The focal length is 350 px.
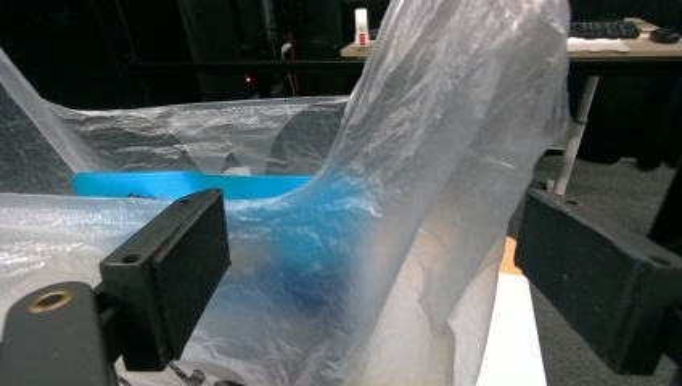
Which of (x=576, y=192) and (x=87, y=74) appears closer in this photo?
(x=87, y=74)

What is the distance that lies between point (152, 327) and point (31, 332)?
0.056ft

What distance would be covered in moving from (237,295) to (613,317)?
9.8cm

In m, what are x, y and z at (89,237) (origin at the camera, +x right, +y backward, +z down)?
(-0.074, -0.103, 0.013)

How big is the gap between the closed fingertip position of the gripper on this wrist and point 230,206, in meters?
0.042

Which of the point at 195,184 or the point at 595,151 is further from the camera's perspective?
the point at 595,151

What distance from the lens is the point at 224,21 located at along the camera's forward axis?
168.1 centimetres

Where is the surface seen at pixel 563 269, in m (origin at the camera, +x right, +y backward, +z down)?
(0.051, -0.079, 0.017)

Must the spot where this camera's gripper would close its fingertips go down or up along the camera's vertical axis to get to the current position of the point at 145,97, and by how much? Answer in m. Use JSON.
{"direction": "up", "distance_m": 0.409}

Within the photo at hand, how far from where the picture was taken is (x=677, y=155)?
1.675m

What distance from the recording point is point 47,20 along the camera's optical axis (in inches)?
45.93

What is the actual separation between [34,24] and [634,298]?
1.617 m

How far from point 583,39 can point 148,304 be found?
4.325 ft

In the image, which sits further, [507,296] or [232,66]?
[232,66]

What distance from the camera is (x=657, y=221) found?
3.399 feet

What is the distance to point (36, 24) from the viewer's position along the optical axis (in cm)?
114.9

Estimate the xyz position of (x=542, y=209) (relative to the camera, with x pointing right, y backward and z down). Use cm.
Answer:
(5.0, -8.6, 0.4)

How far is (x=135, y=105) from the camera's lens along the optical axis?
144.7 centimetres

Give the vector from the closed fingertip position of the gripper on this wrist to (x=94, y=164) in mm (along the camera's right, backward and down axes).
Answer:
(-155, -94, -23)

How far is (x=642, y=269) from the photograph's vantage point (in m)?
0.061

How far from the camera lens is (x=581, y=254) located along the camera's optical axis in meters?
0.074

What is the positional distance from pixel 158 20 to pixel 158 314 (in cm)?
172.9

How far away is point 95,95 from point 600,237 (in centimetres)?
166.3

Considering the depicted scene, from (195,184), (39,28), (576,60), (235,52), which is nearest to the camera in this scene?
(195,184)

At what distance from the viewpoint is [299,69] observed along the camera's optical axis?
3.790ft

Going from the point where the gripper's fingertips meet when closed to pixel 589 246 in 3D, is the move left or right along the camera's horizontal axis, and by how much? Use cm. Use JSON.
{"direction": "right", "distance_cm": 4.3}

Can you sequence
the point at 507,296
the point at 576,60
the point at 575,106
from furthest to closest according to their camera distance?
the point at 575,106 > the point at 576,60 > the point at 507,296
